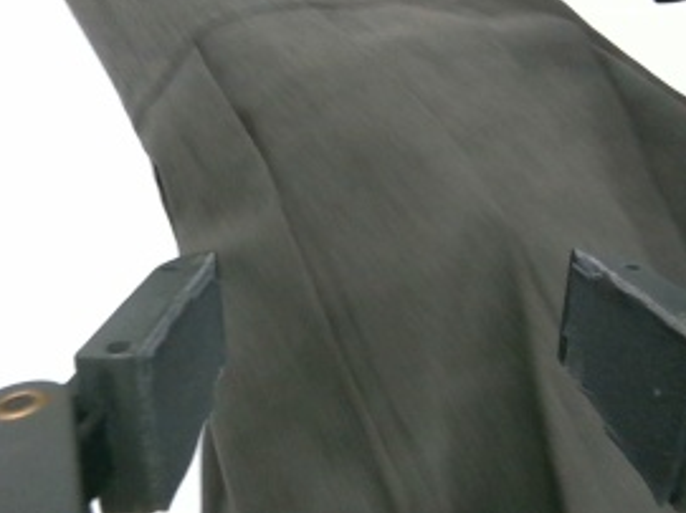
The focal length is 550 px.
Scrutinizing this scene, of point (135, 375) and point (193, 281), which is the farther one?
point (193, 281)

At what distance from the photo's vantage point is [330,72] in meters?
0.236

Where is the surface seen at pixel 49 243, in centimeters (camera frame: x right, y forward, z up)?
(-11.0, 20.6, 0.5)

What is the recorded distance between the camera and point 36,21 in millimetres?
253

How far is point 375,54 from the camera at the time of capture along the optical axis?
0.252 m

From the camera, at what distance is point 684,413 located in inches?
2.71

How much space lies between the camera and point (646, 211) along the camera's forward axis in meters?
0.257

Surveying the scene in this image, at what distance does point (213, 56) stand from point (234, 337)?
0.399 feet

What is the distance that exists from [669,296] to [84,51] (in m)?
0.260

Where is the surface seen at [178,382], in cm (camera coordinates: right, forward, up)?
(-2.3, 7.7, -1.8)

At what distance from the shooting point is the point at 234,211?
201 mm

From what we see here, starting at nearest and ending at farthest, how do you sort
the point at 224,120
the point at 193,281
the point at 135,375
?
the point at 135,375
the point at 193,281
the point at 224,120

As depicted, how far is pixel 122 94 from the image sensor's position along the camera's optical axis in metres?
0.235

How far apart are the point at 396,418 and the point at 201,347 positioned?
0.106m

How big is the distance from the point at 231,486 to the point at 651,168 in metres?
0.241

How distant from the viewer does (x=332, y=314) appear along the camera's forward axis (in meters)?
0.188

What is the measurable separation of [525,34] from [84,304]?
0.249 metres

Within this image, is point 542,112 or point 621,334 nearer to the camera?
point 621,334

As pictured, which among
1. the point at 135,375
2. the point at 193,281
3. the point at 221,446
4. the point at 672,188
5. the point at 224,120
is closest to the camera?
the point at 135,375

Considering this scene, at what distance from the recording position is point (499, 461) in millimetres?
177

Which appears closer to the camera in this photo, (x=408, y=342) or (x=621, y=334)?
(x=621, y=334)

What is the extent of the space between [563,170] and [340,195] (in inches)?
4.46

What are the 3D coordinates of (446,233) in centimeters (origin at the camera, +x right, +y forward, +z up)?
(3.9, 20.8, 0.9)
